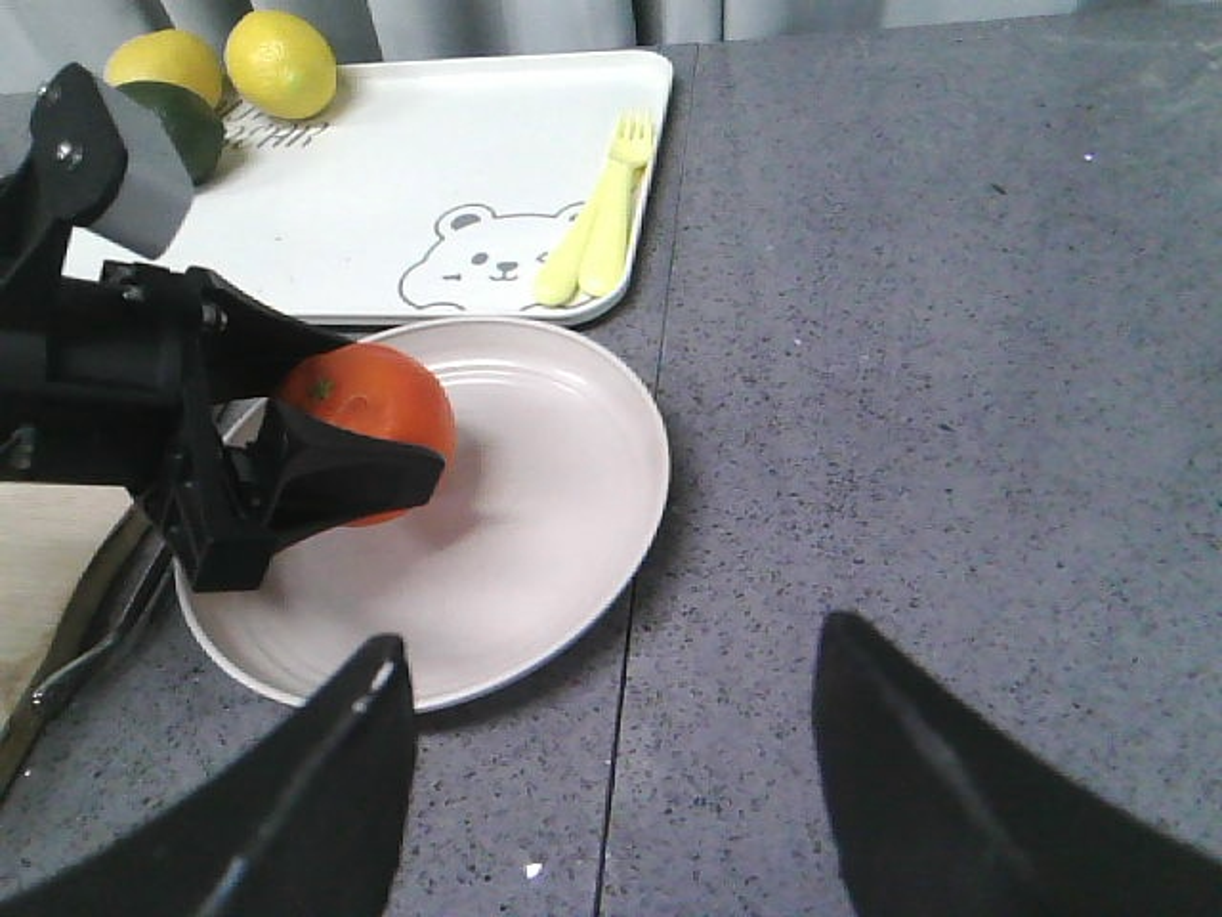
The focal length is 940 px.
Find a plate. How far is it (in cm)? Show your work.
Location: (537, 526)
Edges: (299, 704), (593, 345)
Apparent size = sqrt((593 - 299)^2 + (704 - 345)^2) = 464 px
Actual size ≈ 19.0 cm
Distance from the camera = focal length * actual size / apparent size = 940 * 19.0 / 464 = 38.5 cm
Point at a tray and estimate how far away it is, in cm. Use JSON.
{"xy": [350, 218], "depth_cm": 55.3}
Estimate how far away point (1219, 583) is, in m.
0.329
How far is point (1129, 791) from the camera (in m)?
0.286
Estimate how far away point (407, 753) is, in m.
0.106
